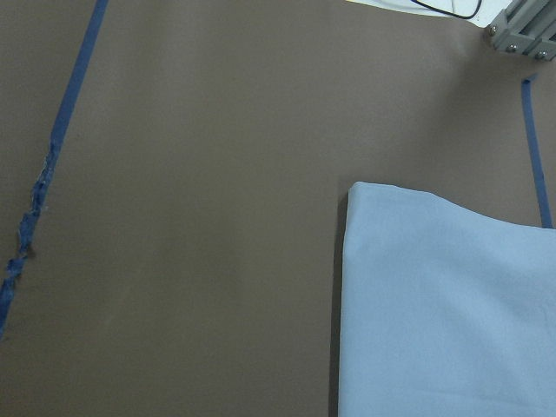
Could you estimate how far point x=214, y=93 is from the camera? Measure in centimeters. The camera is 33.3 cm from point x=214, y=93.
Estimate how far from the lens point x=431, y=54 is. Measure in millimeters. Roughly 389 mm.
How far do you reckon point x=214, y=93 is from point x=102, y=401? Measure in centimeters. They're about 23.6 cm apart.
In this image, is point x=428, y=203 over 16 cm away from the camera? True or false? true
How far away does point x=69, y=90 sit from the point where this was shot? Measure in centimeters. 31.1 cm.
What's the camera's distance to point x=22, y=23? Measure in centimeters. Maybe 32.6 cm.
